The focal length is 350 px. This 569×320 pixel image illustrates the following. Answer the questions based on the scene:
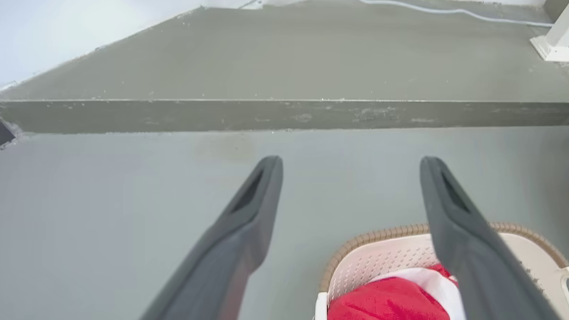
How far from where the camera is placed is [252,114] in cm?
58.8

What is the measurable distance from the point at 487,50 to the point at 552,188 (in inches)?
12.29

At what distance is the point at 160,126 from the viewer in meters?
0.60

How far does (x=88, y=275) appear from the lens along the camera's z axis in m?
0.48

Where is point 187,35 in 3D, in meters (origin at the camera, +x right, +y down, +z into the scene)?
(-0.175, -0.229, 0.653)

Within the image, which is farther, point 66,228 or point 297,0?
point 297,0

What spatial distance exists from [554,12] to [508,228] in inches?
26.91

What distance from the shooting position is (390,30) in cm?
69.0

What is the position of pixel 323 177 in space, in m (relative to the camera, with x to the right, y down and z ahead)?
(0.067, 0.029, 0.569)

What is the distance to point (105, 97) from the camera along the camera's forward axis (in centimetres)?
55.6

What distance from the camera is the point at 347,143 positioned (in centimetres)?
60.7

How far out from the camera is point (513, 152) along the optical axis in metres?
0.60

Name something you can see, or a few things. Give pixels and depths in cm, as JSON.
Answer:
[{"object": "basket", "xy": [544, 258], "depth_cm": 35.9}]

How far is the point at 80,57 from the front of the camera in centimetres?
60.5

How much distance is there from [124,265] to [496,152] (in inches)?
25.20

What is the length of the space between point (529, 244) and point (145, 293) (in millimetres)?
480
